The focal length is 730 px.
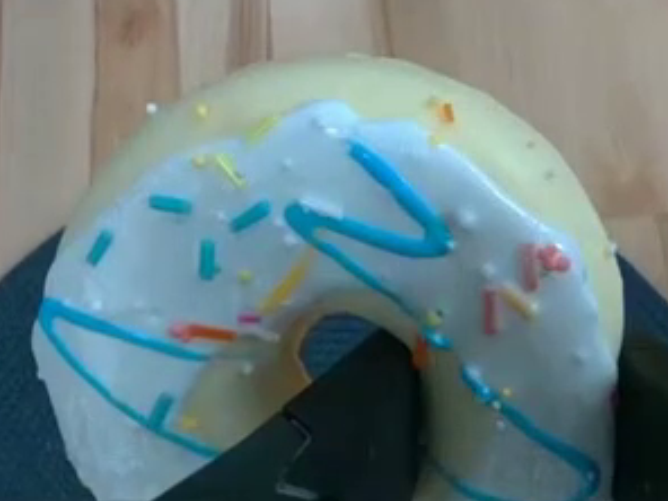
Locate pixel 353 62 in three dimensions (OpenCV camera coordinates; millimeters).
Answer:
(3, -23, 90)

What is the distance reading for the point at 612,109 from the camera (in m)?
0.313

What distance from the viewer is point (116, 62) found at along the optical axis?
1.186 feet

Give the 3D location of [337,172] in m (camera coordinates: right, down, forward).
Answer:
(0.001, -0.009, 0.082)

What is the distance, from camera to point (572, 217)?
83mm

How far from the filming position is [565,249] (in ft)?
0.263

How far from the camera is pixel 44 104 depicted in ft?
1.194

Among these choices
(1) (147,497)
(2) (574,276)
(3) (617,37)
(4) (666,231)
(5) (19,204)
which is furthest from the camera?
(5) (19,204)

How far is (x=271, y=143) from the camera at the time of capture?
84 mm

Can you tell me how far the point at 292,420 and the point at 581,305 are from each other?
0.113 feet

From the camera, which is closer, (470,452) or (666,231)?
(470,452)

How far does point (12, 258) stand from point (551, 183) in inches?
12.42

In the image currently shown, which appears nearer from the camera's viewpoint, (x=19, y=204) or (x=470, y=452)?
(x=470, y=452)

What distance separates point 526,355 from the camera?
8.4 cm

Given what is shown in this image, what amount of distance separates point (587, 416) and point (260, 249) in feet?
0.143

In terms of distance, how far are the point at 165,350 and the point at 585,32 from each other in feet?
0.937

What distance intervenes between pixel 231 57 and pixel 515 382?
0.966ft

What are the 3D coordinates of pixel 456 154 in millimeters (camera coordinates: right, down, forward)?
(14, -11, 80)

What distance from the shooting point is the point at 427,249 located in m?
0.083

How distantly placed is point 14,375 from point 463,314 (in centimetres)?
29.5

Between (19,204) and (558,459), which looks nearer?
(558,459)

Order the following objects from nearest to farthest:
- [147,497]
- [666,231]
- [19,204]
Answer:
[147,497] < [666,231] < [19,204]

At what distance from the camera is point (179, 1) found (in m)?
0.362
